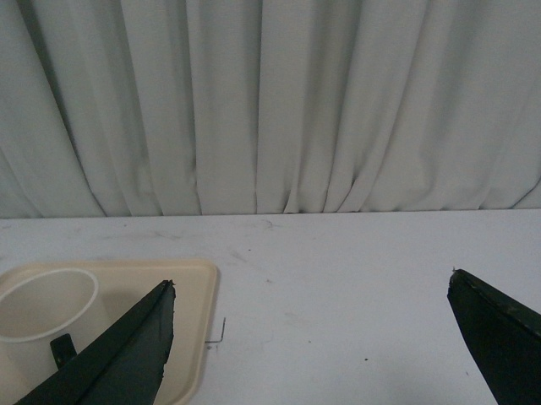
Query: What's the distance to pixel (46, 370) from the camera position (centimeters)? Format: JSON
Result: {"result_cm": 30.9}
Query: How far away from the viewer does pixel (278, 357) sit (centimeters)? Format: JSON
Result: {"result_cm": 37.2}
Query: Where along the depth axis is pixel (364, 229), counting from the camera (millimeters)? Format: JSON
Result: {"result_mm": 581}
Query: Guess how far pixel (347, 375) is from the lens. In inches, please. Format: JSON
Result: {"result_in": 13.9}
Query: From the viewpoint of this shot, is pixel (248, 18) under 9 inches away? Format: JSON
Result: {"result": false}
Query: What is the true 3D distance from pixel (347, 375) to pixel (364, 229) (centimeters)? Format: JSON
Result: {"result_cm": 27.9}
